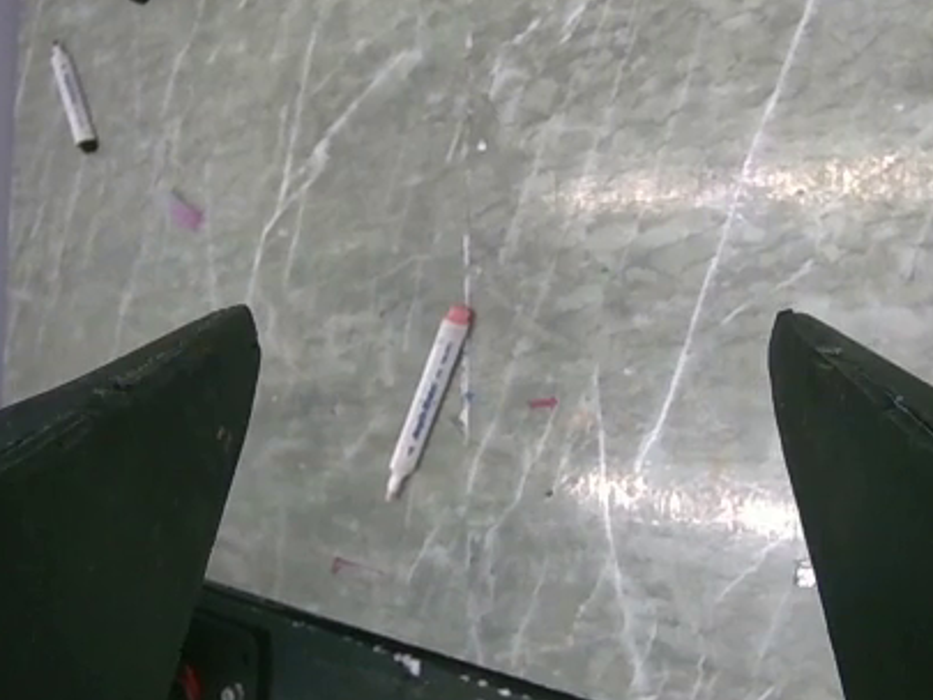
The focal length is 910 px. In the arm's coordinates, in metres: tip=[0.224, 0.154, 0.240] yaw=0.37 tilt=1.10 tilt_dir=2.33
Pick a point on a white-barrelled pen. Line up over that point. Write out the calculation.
White-barrelled pen: pixel (459, 318)
Spot straight below the gripper: (910, 322)
Gap right in the picture ≈ -0.213 m
Gap up in the picture ≈ 0.001 m
Picture right, in the arm's axes = (cos(yaw), sin(yaw)) = (cos(0.37), sin(0.37)) = (0.932, 0.362)
Picture up, in the arm's axes = (-sin(yaw), cos(yaw)) = (-0.362, 0.932)
Move = gap right * picture right + gap up * picture up = -0.213 * (0.932, 0.362) + 0.001 * (-0.362, 0.932) = (-0.199, -0.076) m
Goal = tip + move = (0.224, 0.154) + (-0.199, -0.076) = (0.025, 0.078) m
Length of the move = sqrt((-0.199)^2 + (-0.076)^2) = 0.213 m
Lined up to begin with (within 0.02 m)? 0.213 >= 0.02, so no
